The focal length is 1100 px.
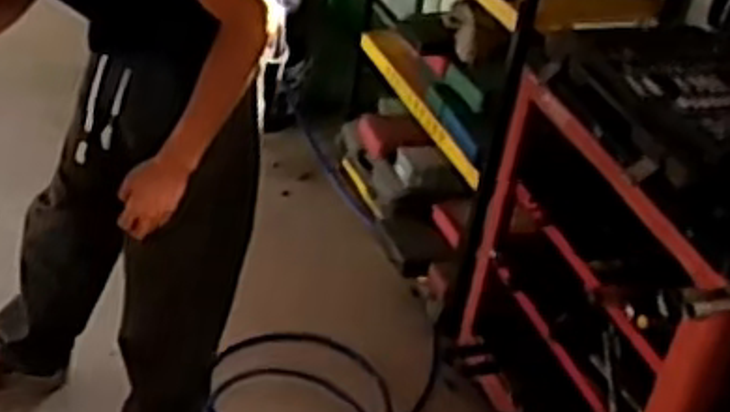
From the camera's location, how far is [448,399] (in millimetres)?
2156

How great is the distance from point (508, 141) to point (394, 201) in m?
0.59

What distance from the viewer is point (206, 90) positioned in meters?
1.57

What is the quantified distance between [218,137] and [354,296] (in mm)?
1142

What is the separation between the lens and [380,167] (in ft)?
8.61

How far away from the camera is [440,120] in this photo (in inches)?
92.47

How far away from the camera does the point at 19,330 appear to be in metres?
2.02

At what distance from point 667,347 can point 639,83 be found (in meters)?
0.38

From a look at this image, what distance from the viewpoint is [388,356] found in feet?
8.50

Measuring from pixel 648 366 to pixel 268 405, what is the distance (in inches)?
29.91

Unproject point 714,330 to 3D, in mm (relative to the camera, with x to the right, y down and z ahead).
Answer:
(470, 172, 1575)

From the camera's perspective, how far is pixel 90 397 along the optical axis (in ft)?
6.67

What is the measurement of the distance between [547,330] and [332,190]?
35.17 inches

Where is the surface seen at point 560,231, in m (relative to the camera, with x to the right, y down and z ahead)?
(0.317, 0.043, 1.880)

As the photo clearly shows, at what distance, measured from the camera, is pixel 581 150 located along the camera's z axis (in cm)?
175.5

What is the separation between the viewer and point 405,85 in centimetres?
250.6

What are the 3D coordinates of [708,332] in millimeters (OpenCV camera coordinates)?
(463, 174, 1575)
